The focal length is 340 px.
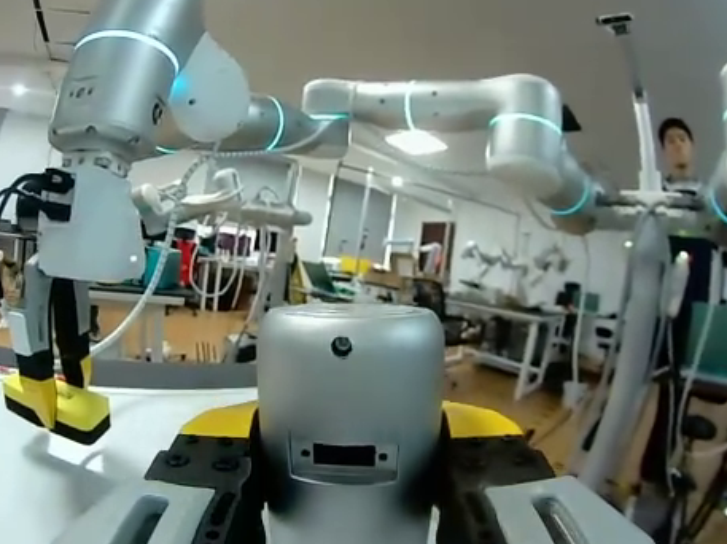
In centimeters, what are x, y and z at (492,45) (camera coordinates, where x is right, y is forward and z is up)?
(93.5, 188.4, 161.3)

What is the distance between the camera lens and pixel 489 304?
310.0 cm

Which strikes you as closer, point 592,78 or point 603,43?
point 603,43

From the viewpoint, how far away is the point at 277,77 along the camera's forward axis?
2.808 meters

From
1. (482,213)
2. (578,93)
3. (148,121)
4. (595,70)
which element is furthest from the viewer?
(482,213)

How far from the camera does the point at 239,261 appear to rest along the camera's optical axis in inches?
172.36

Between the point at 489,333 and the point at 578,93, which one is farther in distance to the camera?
the point at 489,333

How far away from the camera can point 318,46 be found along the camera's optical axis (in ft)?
7.432

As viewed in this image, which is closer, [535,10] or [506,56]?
[535,10]

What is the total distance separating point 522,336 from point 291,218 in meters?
2.574

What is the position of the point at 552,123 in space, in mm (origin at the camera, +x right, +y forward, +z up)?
(297, 429, 229)

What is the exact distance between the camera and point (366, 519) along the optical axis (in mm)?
68

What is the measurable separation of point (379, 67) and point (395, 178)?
236.8cm

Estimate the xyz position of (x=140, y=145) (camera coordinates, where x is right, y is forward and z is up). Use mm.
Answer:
(-162, 194, 91)

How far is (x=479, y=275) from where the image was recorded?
11.110ft

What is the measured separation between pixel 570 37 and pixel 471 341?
10.337ft

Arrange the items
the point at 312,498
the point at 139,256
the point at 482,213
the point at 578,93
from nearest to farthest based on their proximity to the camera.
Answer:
the point at 312,498 < the point at 139,256 < the point at 578,93 < the point at 482,213

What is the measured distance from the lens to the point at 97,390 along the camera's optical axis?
12.18 inches

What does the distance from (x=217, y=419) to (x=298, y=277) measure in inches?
101.81

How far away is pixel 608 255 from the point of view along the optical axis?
355.4 cm

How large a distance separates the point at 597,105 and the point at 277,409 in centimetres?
328.7

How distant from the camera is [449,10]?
163.0 cm

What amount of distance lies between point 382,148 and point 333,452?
4.661 metres
